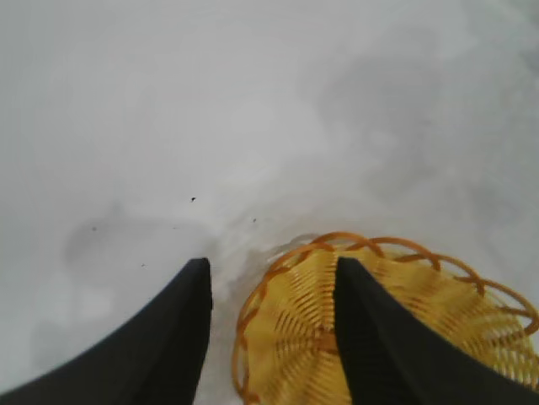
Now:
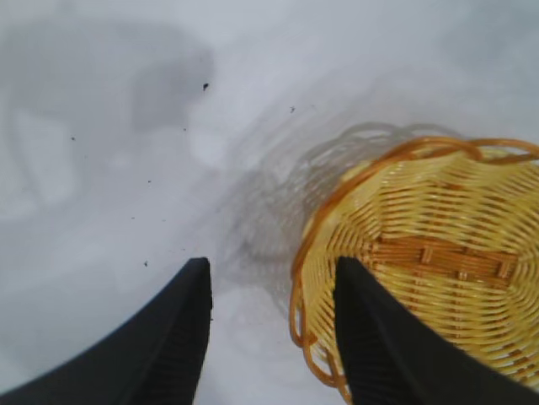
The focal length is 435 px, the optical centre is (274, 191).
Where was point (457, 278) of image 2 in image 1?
hidden
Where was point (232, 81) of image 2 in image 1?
[212, 196]
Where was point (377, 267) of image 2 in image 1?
[322, 354]
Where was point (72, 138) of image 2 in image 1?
[89, 230]
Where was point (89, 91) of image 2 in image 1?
[109, 197]
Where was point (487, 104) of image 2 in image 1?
[406, 227]
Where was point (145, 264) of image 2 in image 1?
hidden
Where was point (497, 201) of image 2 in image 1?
[417, 300]
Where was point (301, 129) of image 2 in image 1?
[261, 235]
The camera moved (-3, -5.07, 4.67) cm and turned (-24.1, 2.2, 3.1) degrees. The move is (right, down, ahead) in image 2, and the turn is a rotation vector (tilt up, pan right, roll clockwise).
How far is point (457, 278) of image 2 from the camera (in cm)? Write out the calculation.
Match in image 1: hidden, so can't triangulate
Estimated depth ≈ 20.2 cm
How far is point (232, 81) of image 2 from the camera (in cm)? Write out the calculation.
Match in image 1: (212, 196)
Lens distortion: small
With the camera's turn undone = (212, 196) rotated by (24.1, -2.2, -3.1) degrees = (183, 6)
Shift in y = 6 − 81 = -75 px
Pixels from centre = 6 − 191 = -185 px
Depth = (focal length × move down − pixels from centre × move ahead) ÷ shift = (435 × (-5.07) − (-185) × 4.67) ÷ (-75) = (-2205.45 − (-863.95)) ÷ (-75) = -1341.5 ÷ (-75) = 17.9 cm
